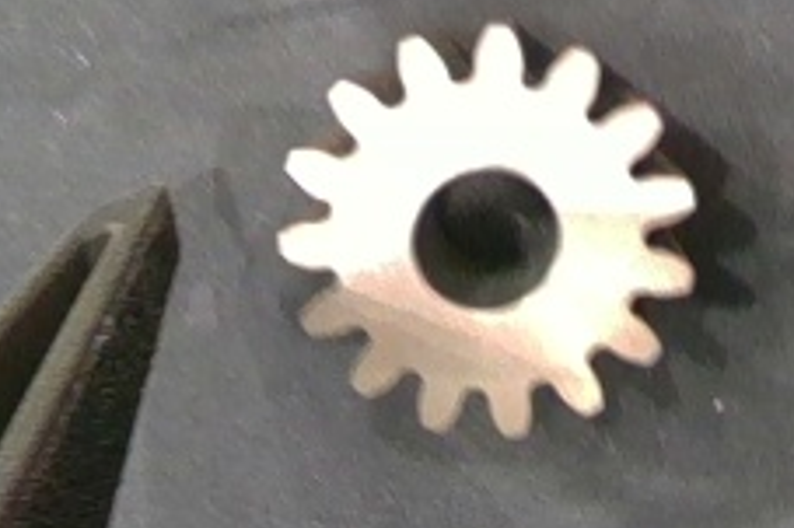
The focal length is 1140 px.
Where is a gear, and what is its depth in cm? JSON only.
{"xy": [484, 246], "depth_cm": 13.9}
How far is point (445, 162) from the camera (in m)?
0.114
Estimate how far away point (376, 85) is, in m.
0.138
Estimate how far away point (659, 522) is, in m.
0.150
